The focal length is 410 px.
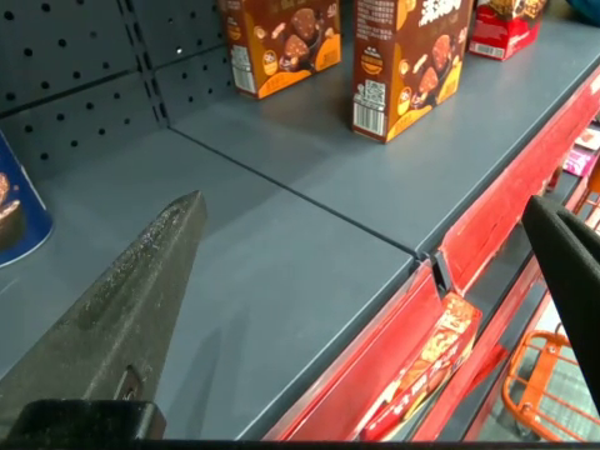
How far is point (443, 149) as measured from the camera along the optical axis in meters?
0.321

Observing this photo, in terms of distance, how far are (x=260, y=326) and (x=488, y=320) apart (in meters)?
0.563

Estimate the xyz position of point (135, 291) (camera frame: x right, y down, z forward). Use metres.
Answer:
(-0.033, 0.014, 0.086)

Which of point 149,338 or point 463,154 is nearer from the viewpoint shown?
point 149,338

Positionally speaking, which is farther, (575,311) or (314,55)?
(314,55)

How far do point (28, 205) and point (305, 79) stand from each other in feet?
0.954

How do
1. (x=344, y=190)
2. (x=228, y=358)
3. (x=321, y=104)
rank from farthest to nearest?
(x=321, y=104), (x=344, y=190), (x=228, y=358)

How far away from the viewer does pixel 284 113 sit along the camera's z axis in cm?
38.8

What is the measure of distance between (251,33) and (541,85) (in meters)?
0.294

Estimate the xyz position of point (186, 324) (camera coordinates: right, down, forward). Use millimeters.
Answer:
(-58, 51, 212)

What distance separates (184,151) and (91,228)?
0.333 feet

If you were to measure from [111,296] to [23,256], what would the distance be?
21.8 centimetres

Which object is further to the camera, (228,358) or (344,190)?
(344,190)

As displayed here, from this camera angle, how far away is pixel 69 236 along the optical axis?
27.2 centimetres

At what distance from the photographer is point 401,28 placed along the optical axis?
0.970 feet

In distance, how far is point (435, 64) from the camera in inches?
13.76

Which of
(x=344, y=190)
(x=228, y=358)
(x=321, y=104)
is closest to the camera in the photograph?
(x=228, y=358)

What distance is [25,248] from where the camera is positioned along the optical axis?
0.852 feet

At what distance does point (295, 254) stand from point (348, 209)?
5.2cm

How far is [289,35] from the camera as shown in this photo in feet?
1.337

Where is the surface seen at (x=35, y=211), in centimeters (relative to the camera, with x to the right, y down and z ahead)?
(-16.1, -0.8, 26.2)

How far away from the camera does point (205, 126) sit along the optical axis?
37.7cm

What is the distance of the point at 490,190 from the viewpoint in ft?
0.961
